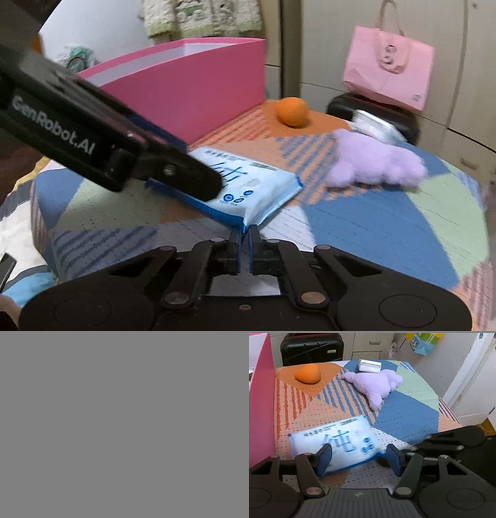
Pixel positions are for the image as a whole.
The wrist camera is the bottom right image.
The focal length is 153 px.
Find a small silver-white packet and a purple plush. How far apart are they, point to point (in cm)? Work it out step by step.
Small silver-white packet: at (369, 366), depth ≈ 28.7 cm
Purple plush: at (374, 385), depth ≈ 27.8 cm
Offset across the image ≈ 4.1 cm
Depth offset = 28.7 - 27.8 = 0.9 cm
Distance = sqrt(offset across the image^2 + depth offset^2) = sqrt(4.1^2 + 0.9^2) = 4.2 cm
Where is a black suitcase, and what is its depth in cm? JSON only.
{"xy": [313, 347], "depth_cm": 73.6}
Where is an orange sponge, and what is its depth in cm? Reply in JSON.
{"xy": [308, 374], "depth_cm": 27.9}
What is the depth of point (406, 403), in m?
0.308
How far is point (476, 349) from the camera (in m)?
0.541
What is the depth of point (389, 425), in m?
0.262
